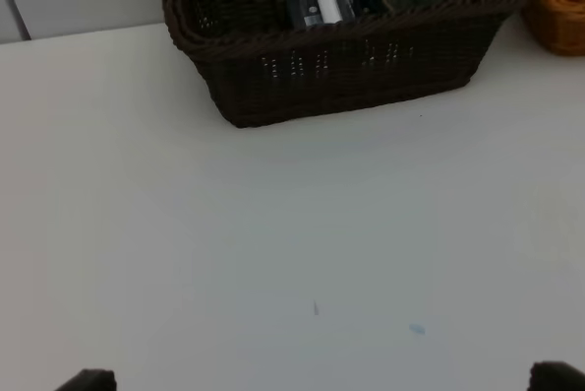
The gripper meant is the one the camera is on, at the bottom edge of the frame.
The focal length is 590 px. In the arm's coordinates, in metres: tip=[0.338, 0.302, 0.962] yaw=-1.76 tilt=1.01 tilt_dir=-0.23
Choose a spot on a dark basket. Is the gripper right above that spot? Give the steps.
Dark basket: pixel (347, 70)
Spot straight below the gripper: below the image
Gap right in the image ~ 0.051 m
Gap up in the image ~ 0.357 m
Image right, in the arm's axes = (cos(yaw), sin(yaw)) = (cos(-1.76), sin(-1.76)) = (-0.188, -0.982)
Image up, in the arm's axes = (-sin(yaw), cos(yaw)) = (0.982, -0.188)
Move = gap right * image right + gap up * image up = 0.051 * (-0.188, -0.982) + 0.357 * (0.982, -0.188) = (0.341, -0.117) m
Goal = tip + move = (0.338, 0.302) + (0.341, -0.117) = (0.679, 0.185) m
Length of the move = sqrt(0.341**2 + (-0.117)**2) = 0.361 m
Lined up (within 0.02 m)? 0.361 >= 0.02, so no
